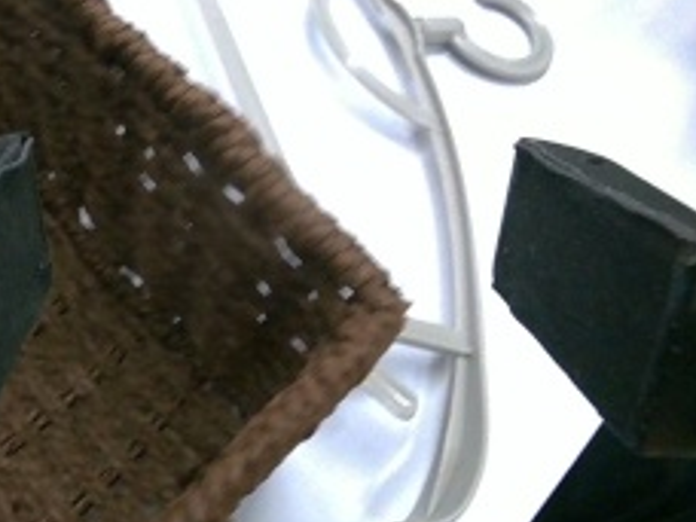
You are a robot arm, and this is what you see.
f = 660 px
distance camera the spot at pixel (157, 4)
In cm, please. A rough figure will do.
30
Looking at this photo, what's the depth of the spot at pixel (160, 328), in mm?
224
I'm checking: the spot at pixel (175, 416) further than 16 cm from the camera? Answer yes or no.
Yes.
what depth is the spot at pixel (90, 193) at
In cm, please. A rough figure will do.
21
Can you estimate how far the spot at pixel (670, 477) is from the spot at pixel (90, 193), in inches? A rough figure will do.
12
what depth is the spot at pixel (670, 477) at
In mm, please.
344
